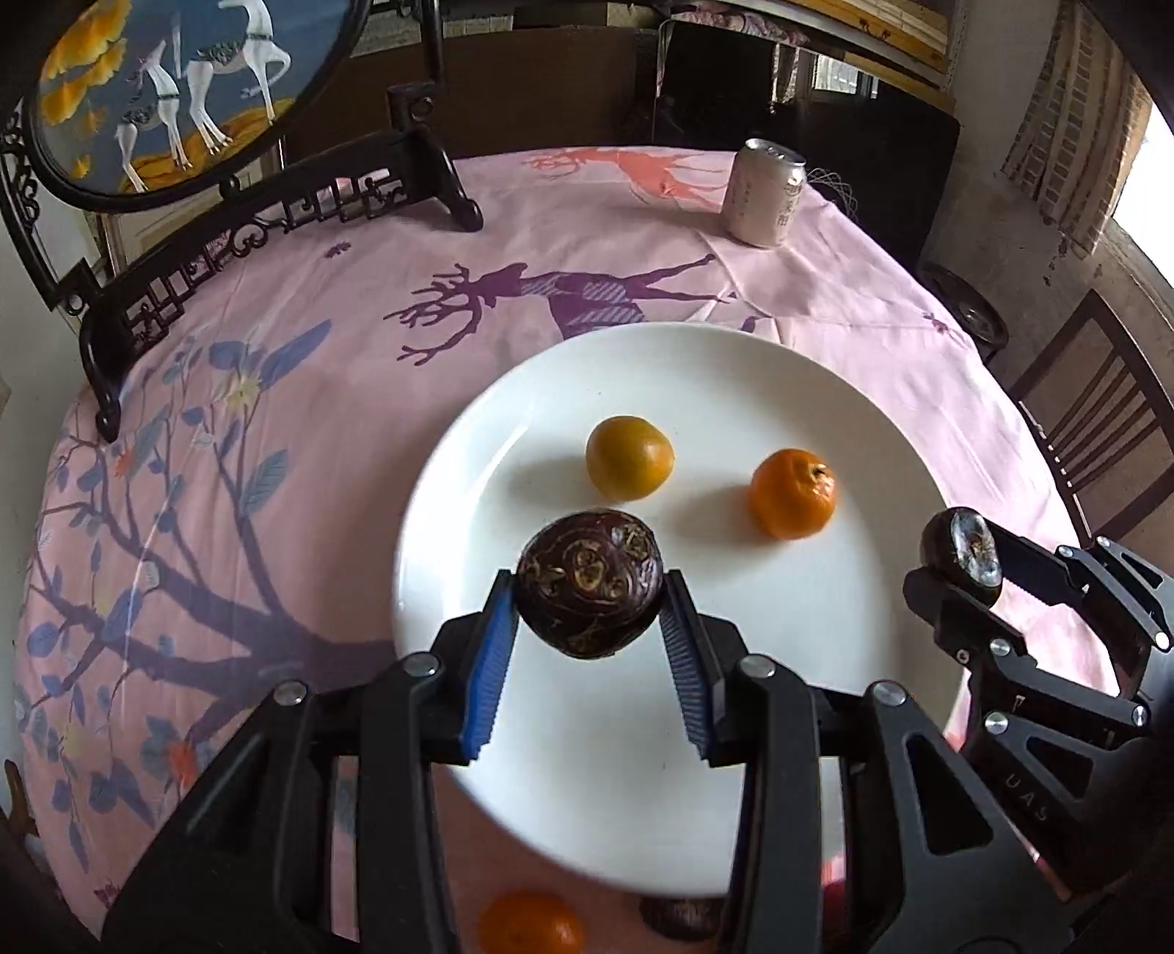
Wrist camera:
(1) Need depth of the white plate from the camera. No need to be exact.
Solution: Close to 14 centimeters.
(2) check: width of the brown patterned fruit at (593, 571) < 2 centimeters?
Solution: No.
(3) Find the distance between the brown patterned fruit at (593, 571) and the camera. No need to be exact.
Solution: Somewhere near 11 centimeters.
